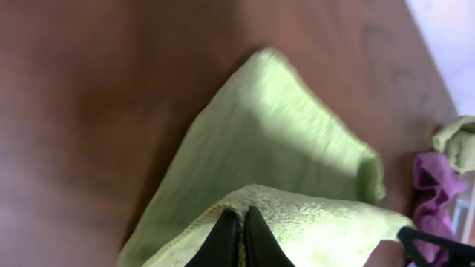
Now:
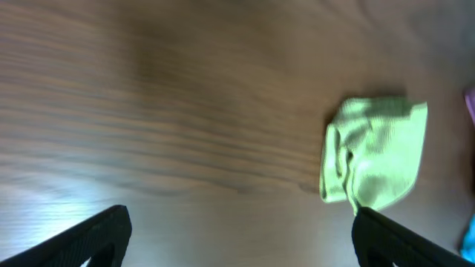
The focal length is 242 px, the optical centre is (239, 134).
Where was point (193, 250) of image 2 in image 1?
out of view
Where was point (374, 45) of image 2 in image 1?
[363, 88]
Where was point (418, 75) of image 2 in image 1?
[387, 129]
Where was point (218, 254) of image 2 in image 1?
out of view
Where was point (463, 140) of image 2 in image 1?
[403, 200]
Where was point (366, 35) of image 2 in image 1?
[359, 76]
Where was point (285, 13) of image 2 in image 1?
[299, 20]
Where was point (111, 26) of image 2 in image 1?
out of view
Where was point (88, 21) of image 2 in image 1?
out of view
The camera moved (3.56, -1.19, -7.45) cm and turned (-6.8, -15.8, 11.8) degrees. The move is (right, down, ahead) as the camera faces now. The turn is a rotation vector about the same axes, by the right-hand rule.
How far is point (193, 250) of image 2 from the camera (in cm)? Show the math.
In image 1: out of view, so can't triangulate
Estimated depth ≈ 24.8 cm
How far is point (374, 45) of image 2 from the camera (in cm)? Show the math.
In image 1: (363, 88)
Lens distortion: small
With the camera's turn undone = (363, 88) rotated by (6.8, 15.8, -11.8) degrees = (452, 5)
Parallax in x = 452 − 374 = 78 px
Pixels from centre = 452 − 239 = 213 px
Depth = (focal length × move right − pixels from centre × move ahead) / parallax = (242 × 3.56 − 213 × (-7.45)) / 78 = (861.52 − (-1586.85)) / 78 = 2448.37 / 78 = 31.4 cm
